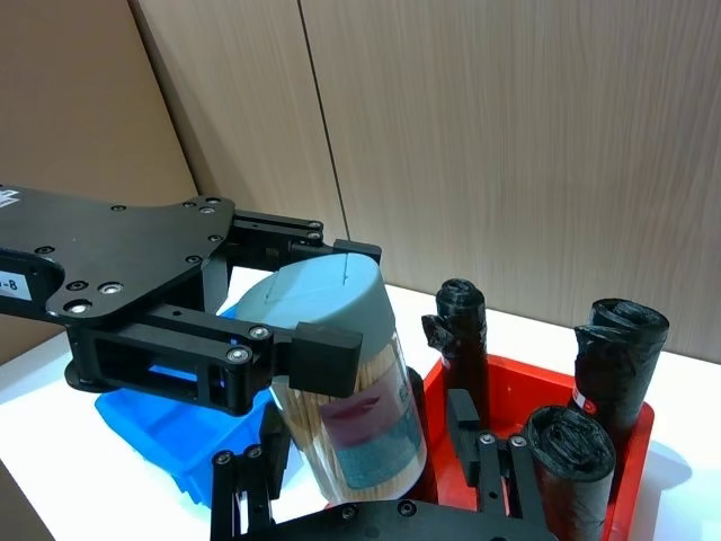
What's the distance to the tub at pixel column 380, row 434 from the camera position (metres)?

~0.156 m

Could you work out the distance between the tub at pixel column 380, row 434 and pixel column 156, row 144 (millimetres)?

~833 mm

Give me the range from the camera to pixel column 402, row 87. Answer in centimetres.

~52.9 cm

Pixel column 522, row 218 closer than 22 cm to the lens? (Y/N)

N

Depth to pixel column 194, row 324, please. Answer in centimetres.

~11.7 cm

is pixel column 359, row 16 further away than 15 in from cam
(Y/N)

Y

